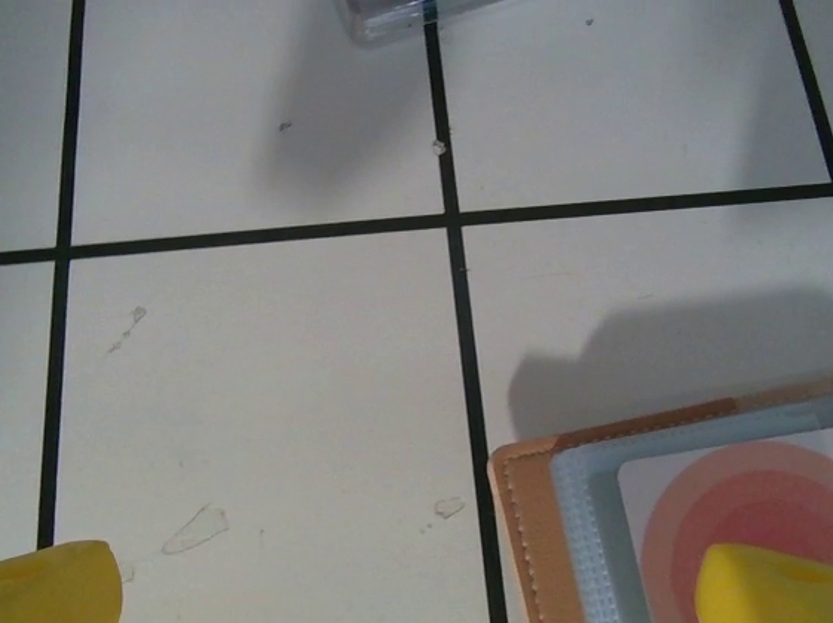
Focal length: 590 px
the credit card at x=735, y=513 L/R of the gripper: right
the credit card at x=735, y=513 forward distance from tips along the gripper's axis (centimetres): 2.4
